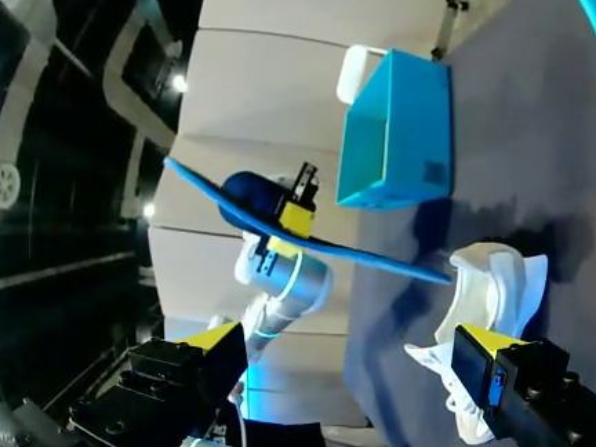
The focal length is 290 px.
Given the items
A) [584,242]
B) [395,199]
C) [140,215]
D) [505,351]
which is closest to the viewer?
[505,351]

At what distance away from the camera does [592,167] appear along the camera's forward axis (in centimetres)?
18.9

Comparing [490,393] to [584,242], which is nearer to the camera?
[490,393]

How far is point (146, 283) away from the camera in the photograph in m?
5.89

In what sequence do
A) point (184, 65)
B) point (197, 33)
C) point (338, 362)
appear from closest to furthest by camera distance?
1. point (197, 33)
2. point (338, 362)
3. point (184, 65)

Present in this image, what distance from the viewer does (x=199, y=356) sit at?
0.261 ft

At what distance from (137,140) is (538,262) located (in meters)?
6.00

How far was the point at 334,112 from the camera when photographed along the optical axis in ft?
6.48

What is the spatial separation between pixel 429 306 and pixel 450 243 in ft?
0.46

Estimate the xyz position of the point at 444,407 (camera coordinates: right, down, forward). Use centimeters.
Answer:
(25.1, 34.2, 40.2)

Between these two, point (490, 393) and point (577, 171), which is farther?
point (577, 171)

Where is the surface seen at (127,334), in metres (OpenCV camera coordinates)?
(-3.983, 2.447, 5.451)

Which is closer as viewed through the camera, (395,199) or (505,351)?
(505,351)

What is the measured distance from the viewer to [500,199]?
1.168ft

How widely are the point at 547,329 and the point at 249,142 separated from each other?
2019mm

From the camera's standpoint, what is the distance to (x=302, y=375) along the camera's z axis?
2067 millimetres

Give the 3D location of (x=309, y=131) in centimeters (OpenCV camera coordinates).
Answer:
(7.1, -65.7, 201.8)

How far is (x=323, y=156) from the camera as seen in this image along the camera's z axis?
204.8 cm

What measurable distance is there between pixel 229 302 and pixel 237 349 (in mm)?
2013

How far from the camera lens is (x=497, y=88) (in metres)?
0.36

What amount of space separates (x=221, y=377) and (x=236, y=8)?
7.397 ft

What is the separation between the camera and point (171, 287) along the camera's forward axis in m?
1.92

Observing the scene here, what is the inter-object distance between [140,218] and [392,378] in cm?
610.2
